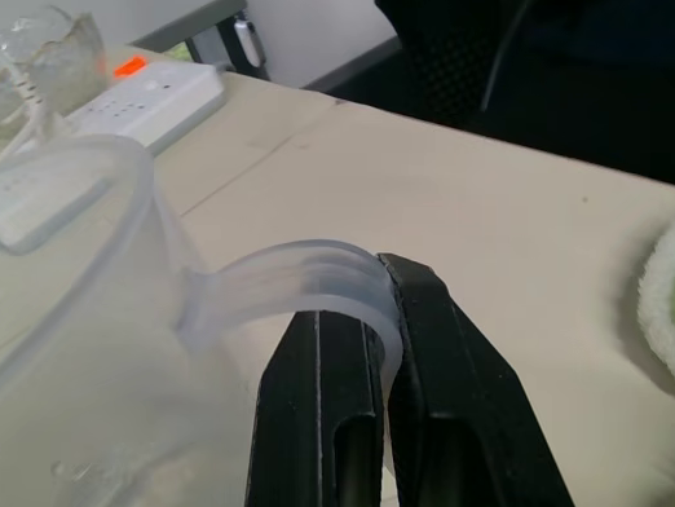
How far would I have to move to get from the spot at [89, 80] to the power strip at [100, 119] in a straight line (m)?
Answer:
Roughly 0.099 meters.
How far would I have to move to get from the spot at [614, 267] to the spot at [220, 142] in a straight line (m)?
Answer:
Roughly 0.258 meters.
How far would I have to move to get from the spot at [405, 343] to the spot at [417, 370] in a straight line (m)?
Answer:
Roughly 0.005 meters.
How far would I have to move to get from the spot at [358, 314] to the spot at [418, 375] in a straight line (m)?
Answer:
Roughly 0.012 meters.
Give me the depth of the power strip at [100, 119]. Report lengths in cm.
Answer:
Roughly 37.1 centimeters.
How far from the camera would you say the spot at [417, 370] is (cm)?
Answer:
Roughly 6.4 centimeters.
